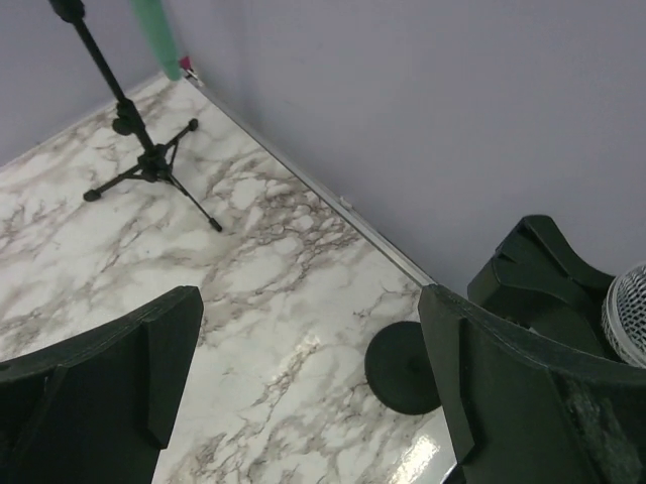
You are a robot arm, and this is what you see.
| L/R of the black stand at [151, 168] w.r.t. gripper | Left. |
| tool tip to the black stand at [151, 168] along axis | 326 millimeters. |
